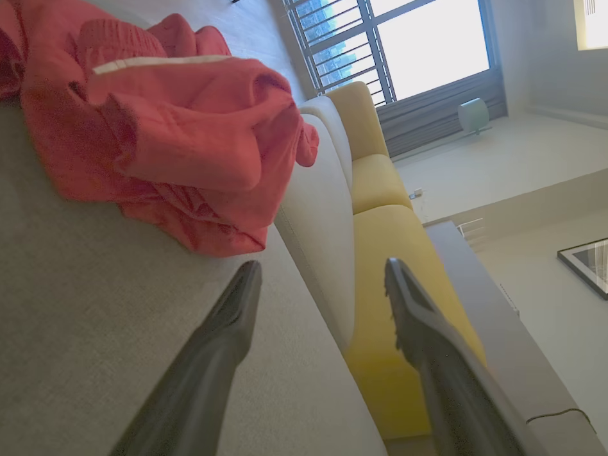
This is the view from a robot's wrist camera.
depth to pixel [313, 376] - 403 mm
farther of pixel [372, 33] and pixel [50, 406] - pixel [372, 33]
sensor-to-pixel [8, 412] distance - 131 mm
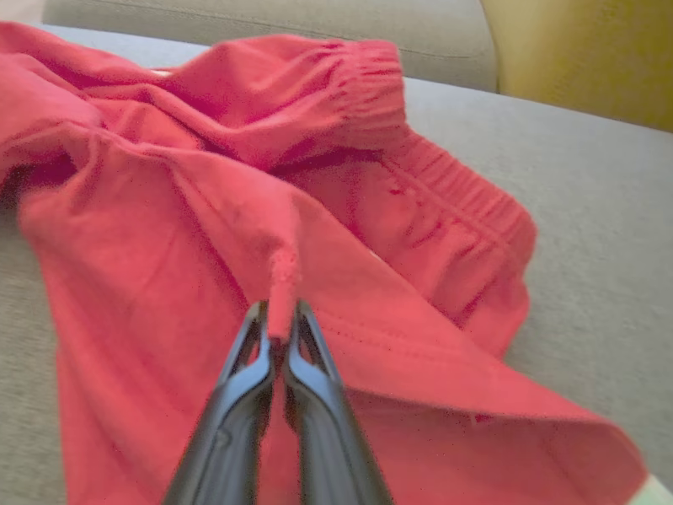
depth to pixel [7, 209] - 147 mm
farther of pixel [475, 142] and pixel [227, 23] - pixel [227, 23]
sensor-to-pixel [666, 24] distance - 391 mm
